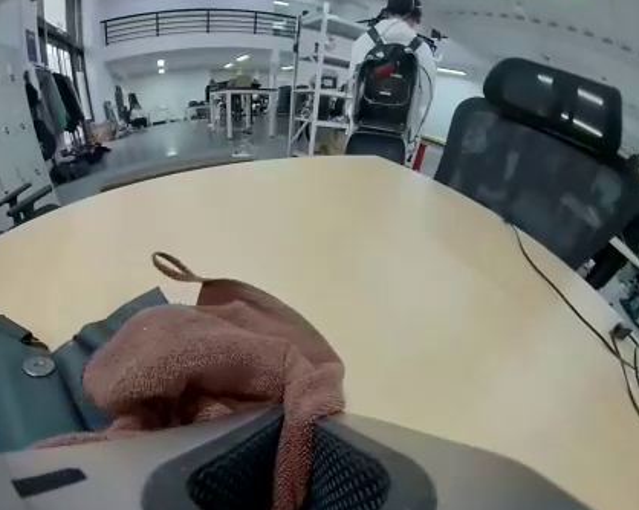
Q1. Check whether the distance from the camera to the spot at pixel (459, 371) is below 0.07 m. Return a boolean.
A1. false

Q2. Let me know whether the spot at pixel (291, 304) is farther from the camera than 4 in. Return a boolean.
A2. true

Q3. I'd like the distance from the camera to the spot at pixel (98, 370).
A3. 7.8 cm

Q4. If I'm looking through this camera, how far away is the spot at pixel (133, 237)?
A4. 23.5 cm

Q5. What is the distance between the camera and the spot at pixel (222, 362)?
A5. 9.7 cm

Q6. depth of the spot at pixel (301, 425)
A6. 8.4 cm

